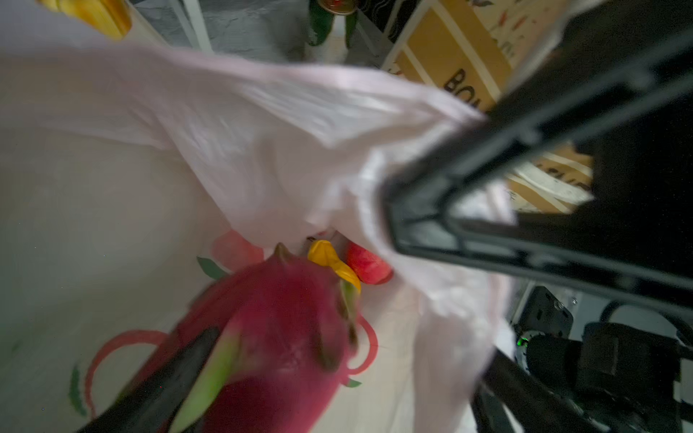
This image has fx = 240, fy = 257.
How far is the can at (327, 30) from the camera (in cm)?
31.6
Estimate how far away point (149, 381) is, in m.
0.07
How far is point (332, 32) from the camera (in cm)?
31.0
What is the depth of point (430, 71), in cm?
30.0
